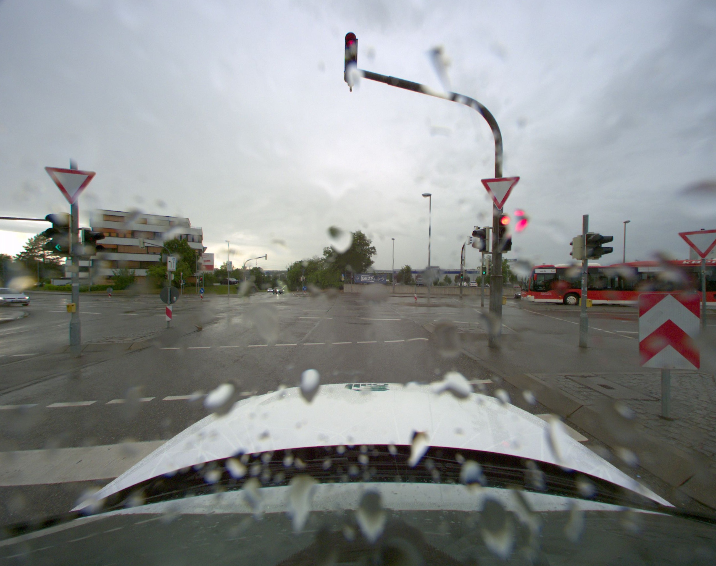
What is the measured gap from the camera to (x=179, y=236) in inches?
2379

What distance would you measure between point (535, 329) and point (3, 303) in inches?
1405

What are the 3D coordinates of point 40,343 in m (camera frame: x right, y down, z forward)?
(-9.06, 1.72, 7.52)

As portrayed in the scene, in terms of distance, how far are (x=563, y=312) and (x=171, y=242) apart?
65.5m

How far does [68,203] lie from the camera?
562 centimetres

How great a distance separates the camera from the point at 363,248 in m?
49.7

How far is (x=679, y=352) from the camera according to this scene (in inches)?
242

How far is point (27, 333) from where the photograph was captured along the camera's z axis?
31.4 feet

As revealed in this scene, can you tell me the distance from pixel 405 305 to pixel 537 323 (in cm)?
990

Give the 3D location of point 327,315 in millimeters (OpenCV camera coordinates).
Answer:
(-1760, 1657, 13159)

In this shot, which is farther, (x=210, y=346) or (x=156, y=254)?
(x=156, y=254)

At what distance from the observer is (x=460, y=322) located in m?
10.4

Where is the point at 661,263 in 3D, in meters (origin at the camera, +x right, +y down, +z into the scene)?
(19.54, -1.14, 17.56)

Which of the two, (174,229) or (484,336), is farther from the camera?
(174,229)

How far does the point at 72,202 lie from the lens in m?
5.79

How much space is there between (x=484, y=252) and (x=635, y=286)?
2163 centimetres

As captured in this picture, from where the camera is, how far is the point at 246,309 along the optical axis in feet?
58.2

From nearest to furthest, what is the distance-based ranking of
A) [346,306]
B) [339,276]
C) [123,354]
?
[123,354]
[346,306]
[339,276]

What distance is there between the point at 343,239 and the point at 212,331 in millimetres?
45756

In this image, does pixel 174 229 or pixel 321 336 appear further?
pixel 174 229

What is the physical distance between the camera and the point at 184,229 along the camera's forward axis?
199 feet

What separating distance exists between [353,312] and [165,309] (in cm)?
803

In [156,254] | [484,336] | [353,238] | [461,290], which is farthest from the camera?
[156,254]
